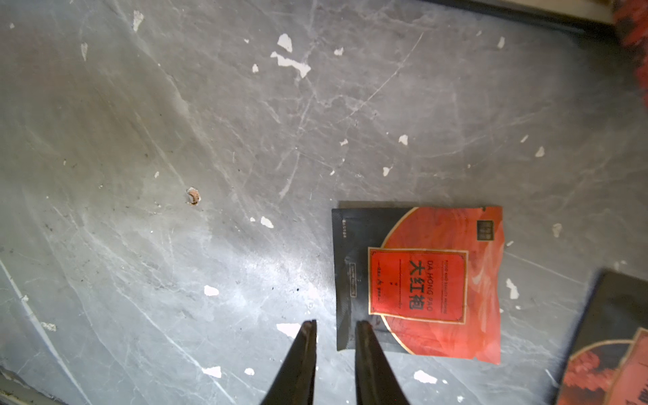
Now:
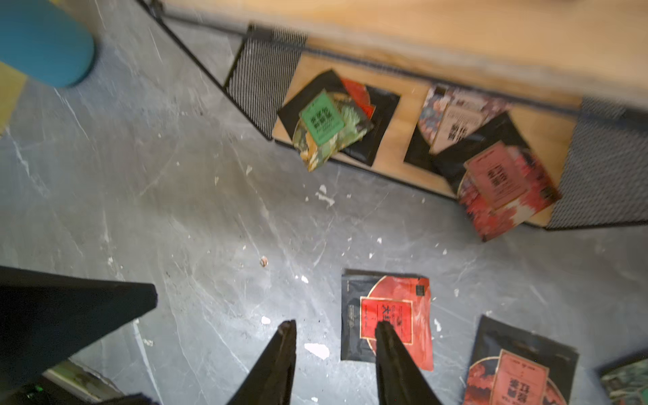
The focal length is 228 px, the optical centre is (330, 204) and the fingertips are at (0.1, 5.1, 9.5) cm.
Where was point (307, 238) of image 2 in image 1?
[264, 147]
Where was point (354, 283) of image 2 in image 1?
[356, 224]
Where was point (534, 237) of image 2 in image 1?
out of view
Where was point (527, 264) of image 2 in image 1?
out of view
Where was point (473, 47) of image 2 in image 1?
out of view
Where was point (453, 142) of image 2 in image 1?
out of view
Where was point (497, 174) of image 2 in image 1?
out of view
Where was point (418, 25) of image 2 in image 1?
out of view
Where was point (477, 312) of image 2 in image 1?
[595, 264]
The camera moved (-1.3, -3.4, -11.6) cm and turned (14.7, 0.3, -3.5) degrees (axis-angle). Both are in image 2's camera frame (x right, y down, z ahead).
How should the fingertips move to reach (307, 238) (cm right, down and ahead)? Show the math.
Match in image 1: (264, 147)
Lens distortion: small
Corrected for the turn = (264, 147) rotated by (-14.7, -0.3, 3.5) degrees = (267, 203)
Shift in x = 267 - 307 = -40 px
Pixels from centre = 267 - 330 = -63 px
Depth = (focal length · move right - pixels from centre · move ahead) / shift = (228 · (-1.3) - (-63) · (-11.6)) / (-40) = (-296.4 - 730.8) / (-40) = -1027.2 / (-40) = 25.7 cm
Right of the camera ≈ -2.6 cm
Down from the camera ≈ 3.6 cm
From the fingertips = (right, down, depth) - fingertips = (-2.6, 3.6, 25.7) - (0.1, 5.1, 9.5) = (-2.7, -1.5, 16.2) cm
Is that point where the fingertips would close? no
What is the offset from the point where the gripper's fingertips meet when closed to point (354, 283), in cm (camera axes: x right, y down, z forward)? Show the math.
Match in image 1: (356, 224)
Lens distortion: small
Corrected for the turn = (356, 224) rotated by (-14.7, -0.3, 3.5) degrees = (353, 287)
Shift in y = 287 - 283 = 4 px, too small to triangulate
Estimated depth ≈ 23.6 cm
Right of the camera ≈ 2.4 cm
Down from the camera ≈ 7.7 cm
From the fingertips = (right, down, depth) - fingertips = (2.4, 7.7, 23.6) - (0.1, 5.1, 9.5) = (2.3, 2.6, 14.1) cm
Is that point where the fingertips would close? no
